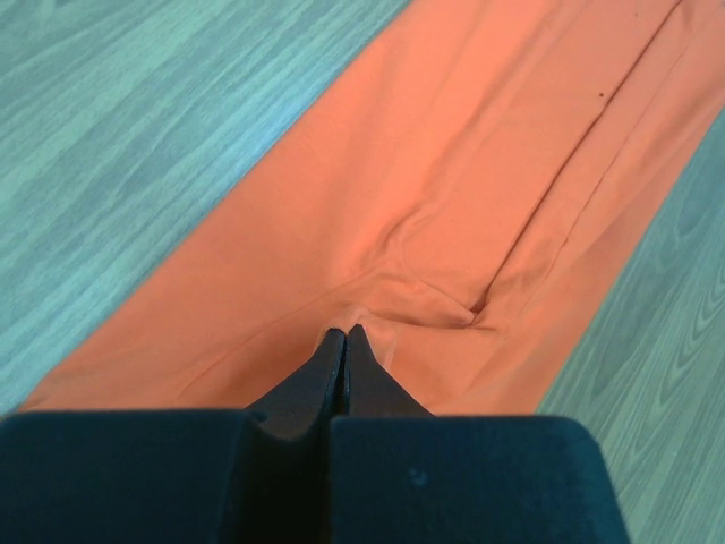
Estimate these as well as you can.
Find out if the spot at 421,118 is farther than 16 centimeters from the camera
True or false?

true

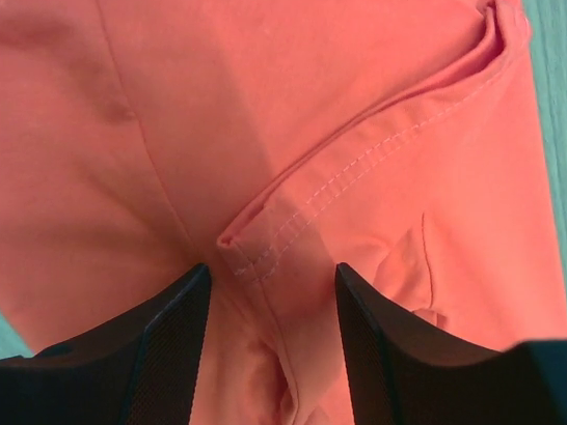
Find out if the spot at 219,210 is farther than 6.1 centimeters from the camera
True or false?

true

